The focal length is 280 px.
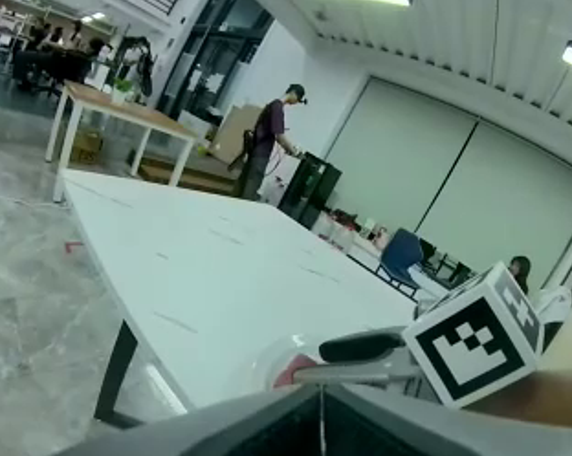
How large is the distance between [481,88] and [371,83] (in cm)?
163.2

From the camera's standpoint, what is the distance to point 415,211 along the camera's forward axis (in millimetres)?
3578

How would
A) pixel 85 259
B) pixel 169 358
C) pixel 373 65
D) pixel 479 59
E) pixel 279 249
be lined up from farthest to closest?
pixel 373 65
pixel 479 59
pixel 85 259
pixel 279 249
pixel 169 358

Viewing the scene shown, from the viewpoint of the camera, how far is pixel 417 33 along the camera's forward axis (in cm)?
274.4

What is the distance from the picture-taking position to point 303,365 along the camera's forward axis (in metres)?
0.24

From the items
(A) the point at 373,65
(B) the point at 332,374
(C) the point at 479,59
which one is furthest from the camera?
(A) the point at 373,65

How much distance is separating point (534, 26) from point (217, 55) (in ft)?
17.46

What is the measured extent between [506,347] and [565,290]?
3114mm

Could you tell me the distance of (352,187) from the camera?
13.370ft

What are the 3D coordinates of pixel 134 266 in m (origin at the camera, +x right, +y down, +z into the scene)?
(-0.203, 0.049, 0.351)

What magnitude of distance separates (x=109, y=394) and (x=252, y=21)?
241.39 inches

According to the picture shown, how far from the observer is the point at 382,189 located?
3831 mm

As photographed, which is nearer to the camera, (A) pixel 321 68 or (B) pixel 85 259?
(B) pixel 85 259

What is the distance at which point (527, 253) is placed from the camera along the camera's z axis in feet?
8.88

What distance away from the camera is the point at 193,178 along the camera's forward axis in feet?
12.22

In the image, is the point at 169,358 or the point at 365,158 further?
the point at 365,158

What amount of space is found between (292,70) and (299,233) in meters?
4.59

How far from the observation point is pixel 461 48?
2.50m

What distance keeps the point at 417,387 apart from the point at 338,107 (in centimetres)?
443.9

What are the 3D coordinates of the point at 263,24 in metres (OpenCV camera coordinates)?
(-0.505, -3.804, 4.616)

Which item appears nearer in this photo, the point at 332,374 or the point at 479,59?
the point at 332,374

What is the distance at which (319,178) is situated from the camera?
350.2cm

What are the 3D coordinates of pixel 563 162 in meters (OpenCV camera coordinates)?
(3.414, -0.903, 2.441)
